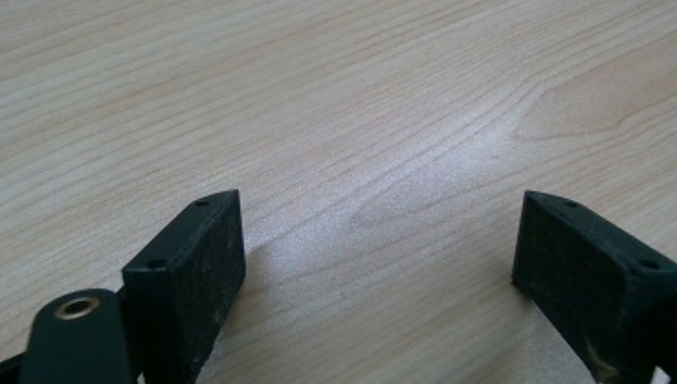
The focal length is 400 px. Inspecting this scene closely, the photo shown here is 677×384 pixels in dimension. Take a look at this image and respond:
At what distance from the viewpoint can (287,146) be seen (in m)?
0.126

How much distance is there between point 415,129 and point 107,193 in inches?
3.78

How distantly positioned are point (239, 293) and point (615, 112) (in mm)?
133

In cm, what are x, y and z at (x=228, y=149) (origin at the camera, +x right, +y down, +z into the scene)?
(-3.5, -1.3, 12.5)

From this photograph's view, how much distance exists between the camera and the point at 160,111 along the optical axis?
0.437ft

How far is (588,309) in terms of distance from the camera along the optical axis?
0.228 ft

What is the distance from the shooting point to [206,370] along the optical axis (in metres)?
0.095

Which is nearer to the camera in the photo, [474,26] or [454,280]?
[454,280]

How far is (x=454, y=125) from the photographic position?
0.129 meters

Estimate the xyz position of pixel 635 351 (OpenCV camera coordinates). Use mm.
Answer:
(48, 26, 64)

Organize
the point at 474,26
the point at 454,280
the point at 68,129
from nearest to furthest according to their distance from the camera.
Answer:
the point at 454,280 < the point at 68,129 < the point at 474,26

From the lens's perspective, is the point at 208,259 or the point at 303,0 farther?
the point at 303,0

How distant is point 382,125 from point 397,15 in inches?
2.17

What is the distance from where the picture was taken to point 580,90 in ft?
0.448

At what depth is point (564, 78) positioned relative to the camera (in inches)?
5.49

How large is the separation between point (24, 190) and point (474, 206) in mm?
133

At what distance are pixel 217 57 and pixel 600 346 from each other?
0.140 m

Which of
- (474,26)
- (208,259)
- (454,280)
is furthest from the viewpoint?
(474,26)

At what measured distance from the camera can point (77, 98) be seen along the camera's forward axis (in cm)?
13.6

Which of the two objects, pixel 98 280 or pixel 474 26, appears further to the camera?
pixel 474 26

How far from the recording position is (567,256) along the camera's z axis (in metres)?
0.074

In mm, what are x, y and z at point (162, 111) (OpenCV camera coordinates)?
(-59, -27, 133)

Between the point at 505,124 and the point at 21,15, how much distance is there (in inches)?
7.38
